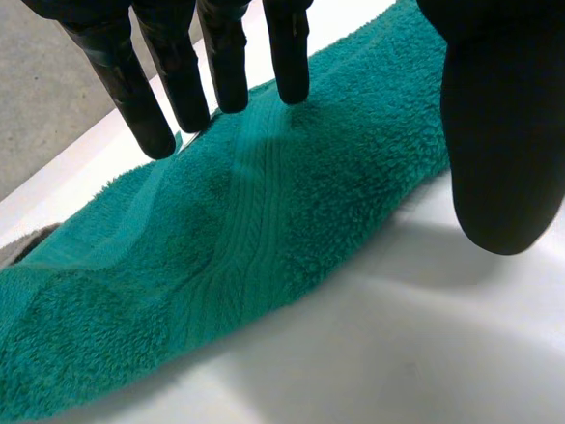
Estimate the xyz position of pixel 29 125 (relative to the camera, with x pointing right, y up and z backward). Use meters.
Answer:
(-0.338, 0.116, -0.511)

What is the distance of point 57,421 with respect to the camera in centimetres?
14.8

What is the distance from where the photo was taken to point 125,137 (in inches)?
15.86

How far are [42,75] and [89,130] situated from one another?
3.43 inches

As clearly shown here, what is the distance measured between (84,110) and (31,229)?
0.891 ft

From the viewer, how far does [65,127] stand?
0.538 m

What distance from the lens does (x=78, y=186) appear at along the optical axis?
357 mm

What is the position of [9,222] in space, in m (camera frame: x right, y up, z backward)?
(-0.286, -0.011, -0.402)

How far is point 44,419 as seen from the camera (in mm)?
150

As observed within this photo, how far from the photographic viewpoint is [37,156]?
524mm

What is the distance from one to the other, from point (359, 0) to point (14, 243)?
33.8cm

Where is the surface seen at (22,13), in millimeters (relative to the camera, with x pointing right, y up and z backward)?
(-328, 252, -484)

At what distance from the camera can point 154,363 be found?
14.2cm

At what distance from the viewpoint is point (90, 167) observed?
1.280 ft

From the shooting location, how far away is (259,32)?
0.431 metres

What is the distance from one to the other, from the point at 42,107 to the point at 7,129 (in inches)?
2.04
